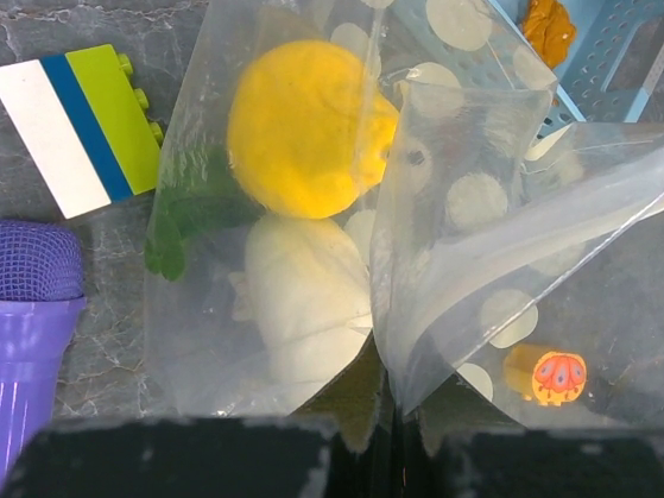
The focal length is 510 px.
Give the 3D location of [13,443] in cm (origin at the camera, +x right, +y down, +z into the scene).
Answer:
(-12.7, 7.9, 22.4)

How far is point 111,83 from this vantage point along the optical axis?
244 millimetres

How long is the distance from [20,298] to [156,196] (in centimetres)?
7.7

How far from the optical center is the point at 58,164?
240mm

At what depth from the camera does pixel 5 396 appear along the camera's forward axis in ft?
0.736

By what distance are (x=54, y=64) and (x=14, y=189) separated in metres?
0.061

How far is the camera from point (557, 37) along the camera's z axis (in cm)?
36.1

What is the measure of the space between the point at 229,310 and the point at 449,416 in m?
0.220

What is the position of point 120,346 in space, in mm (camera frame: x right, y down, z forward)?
(-106, 50, 277)

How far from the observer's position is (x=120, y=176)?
0.251m

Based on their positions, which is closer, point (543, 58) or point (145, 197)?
point (145, 197)

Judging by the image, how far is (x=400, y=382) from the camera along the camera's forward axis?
94mm

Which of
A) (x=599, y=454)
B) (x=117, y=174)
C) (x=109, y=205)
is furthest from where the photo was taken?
(x=109, y=205)

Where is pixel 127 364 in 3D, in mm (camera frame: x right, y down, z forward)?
(-103, 59, 279)

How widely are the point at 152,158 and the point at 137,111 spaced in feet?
0.072

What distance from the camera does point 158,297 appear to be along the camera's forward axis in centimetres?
28.3

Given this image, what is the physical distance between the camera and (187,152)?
0.282m

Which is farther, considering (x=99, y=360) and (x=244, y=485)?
(x=99, y=360)

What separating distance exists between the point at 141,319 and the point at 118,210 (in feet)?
0.184

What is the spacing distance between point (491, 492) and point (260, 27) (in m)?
0.302

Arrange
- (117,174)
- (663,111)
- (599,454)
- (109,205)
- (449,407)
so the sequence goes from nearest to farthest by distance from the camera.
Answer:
(599,454) < (449,407) < (117,174) < (109,205) < (663,111)

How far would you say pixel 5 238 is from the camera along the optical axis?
220mm
